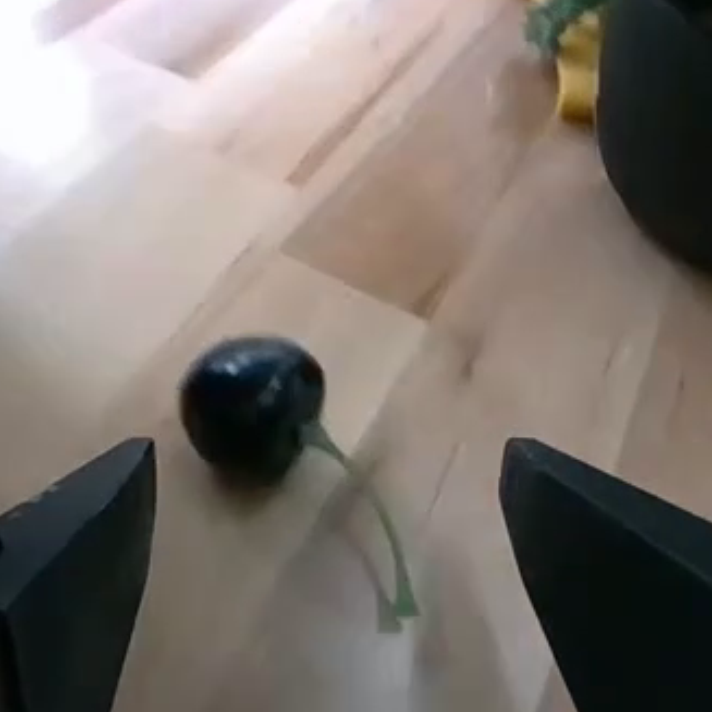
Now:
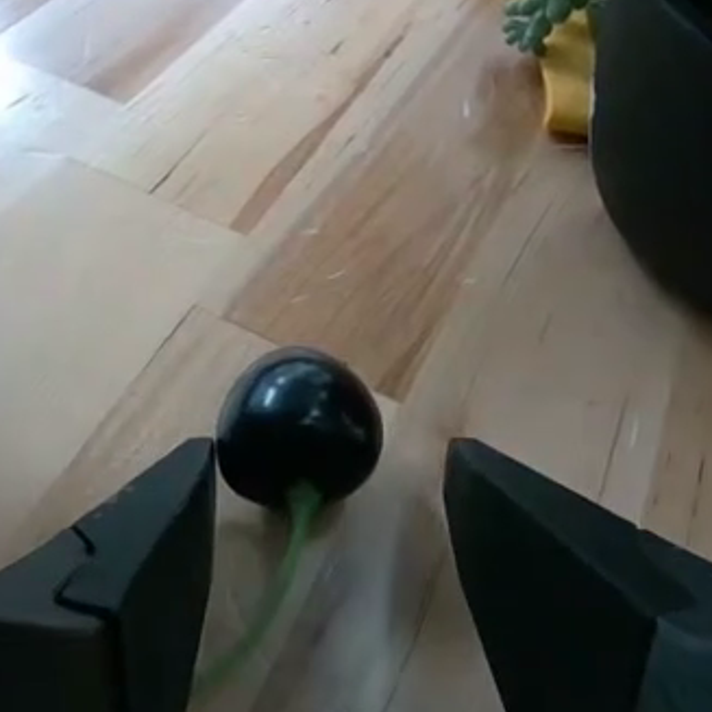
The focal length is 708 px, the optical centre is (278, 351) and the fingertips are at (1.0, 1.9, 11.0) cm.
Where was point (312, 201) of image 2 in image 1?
[355, 164]
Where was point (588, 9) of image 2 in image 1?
[599, 11]
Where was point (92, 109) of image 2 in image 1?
[167, 85]
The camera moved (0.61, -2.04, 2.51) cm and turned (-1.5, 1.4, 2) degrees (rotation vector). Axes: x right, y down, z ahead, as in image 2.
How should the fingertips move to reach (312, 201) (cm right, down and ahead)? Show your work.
Match in image 1: (355, 164)
Lens distortion: small
Corrected for the turn = (355, 164) rotated by (1.5, -1.4, -2) degrees = (331, 142)
Disparity in y = 142 - 201 = -59 px
Pixels from centre = 142 - 351 = -209 px
Depth = (focal length * move down - pixels from centre * move ahead) / disparity = (708 * (-2.04) - (-209) * 2.51) / (-59) = (-1444.32 - (-524.59)) / (-59) = -919.73 / (-59) = 15.6 cm
Right of the camera = (x - centre x) * depth / focal length = (312 - 278) * 15.6 / 708 = 0.7 cm
Down from the camera = (y - centre y) * depth / focal length = (201 - 351) * 15.6 / 708 = -3.3 cm
Offset = (right, down, depth) - fingertips = (0.7, -3.3, 15.6) - (1.0, 1.9, 11.0) = (-0.3, -5.2, 4.6) cm
Between the fingers? no
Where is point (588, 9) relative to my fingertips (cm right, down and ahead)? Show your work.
Match in image 1: (599, 11)
Lens distortion: small
Corrected for the turn = (599, 11) rotated by (1.5, -1.4, -2) degrees = (570, -19)
Disparity in y = -19 - 9 = -28 px
Pixels from centre = -19 - 351 = -370 px
Depth = (focal length * move down - pixels from centre * move ahead) / disparity = (708 * (-2.04) - (-370) * 2.51) / (-28) = (-1444.32 - (-928.7)) / (-28) = -515.62 / (-28) = 18.4 cm
Right of the camera ~ 8.2 cm
Down from the camera ~ -9.0 cm
Offset = (right, down, depth) - fingertips = (8.2, -9.0, 18.4) - (1.0, 1.9, 11.0) = (7.2, -10.9, 7.4) cm
Between the fingers? no
